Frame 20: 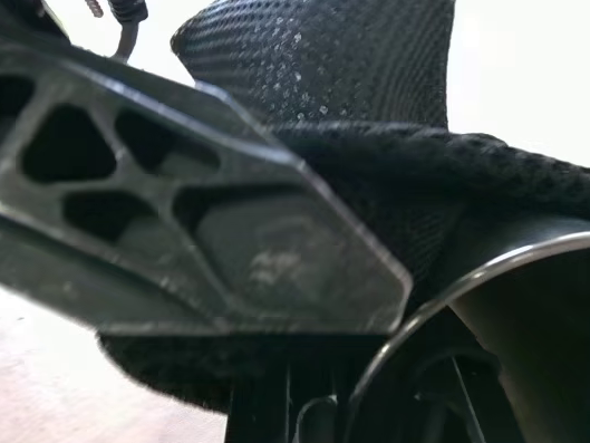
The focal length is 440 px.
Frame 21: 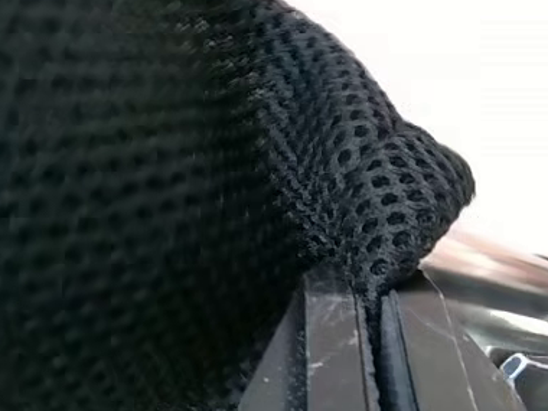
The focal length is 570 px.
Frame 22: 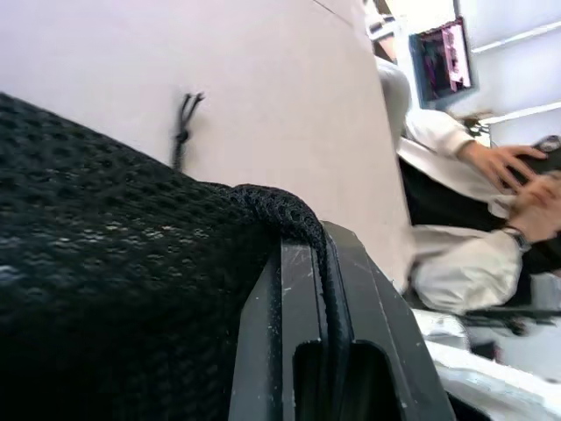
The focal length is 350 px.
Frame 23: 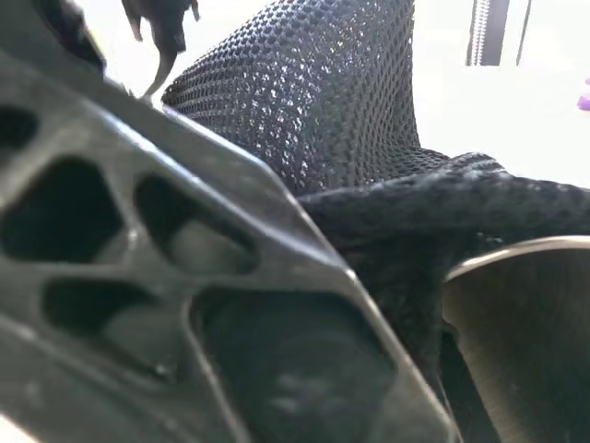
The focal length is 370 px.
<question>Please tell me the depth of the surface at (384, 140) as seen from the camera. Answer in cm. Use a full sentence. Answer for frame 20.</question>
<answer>From the lens, the surface at (384, 140) is about 6.1 cm away.</answer>
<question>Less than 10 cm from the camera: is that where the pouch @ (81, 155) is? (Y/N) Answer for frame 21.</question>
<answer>Y</answer>
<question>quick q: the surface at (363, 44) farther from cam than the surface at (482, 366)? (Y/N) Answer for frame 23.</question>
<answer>Y</answer>
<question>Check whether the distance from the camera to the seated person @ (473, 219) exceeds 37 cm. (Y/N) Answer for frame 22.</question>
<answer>Y</answer>
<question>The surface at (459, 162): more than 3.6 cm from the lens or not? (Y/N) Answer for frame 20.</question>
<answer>Y</answer>
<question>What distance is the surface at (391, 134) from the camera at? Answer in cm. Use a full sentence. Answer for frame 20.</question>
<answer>From where the picture was taken, the surface at (391, 134) is about 6.1 cm away.</answer>
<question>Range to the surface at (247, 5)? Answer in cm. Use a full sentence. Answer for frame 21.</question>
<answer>Along the camera's viewing axis, the surface at (247, 5) is 9.7 cm out.</answer>
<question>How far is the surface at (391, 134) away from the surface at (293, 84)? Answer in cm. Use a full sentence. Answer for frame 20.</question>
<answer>The 3D distance between the surface at (391, 134) and the surface at (293, 84) comes to 2.1 cm.</answer>
